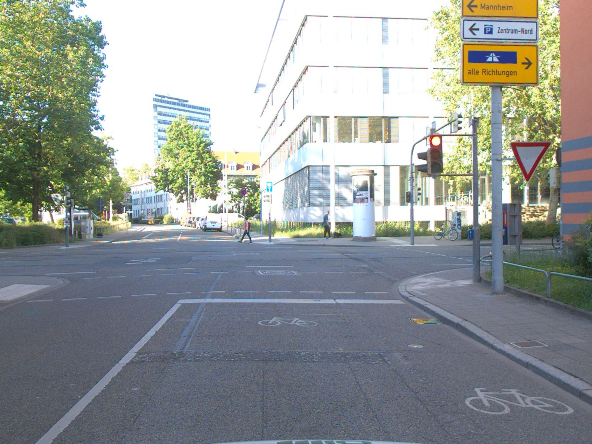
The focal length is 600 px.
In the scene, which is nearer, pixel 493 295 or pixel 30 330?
pixel 30 330

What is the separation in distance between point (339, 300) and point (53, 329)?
5.14m

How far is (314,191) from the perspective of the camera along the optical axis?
47.2m

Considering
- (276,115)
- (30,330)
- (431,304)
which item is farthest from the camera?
(276,115)

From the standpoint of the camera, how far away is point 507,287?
11590mm

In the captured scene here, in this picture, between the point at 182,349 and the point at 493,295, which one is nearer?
the point at 182,349

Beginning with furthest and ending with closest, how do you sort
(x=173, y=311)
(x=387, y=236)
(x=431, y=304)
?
(x=387, y=236)
(x=431, y=304)
(x=173, y=311)

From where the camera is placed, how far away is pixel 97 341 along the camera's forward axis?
773 centimetres

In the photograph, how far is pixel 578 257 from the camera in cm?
1172

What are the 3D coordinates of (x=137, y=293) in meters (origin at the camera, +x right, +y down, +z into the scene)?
(-3.36, 1.45, 12.64)

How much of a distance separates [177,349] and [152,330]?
4.90 feet

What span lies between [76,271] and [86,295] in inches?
222

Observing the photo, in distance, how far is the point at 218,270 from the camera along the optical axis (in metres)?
17.2

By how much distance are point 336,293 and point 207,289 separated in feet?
9.19

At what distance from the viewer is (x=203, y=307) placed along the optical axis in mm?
10378

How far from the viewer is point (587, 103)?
16202mm

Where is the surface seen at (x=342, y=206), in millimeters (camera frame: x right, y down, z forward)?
(3638, -1160, 47356)

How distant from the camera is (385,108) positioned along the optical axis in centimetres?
4782

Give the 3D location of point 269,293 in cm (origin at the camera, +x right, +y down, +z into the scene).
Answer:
(-55, 140, 1235)

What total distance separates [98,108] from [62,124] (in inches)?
99.9

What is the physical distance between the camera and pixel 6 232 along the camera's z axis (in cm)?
3411

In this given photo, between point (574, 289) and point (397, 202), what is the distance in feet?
126
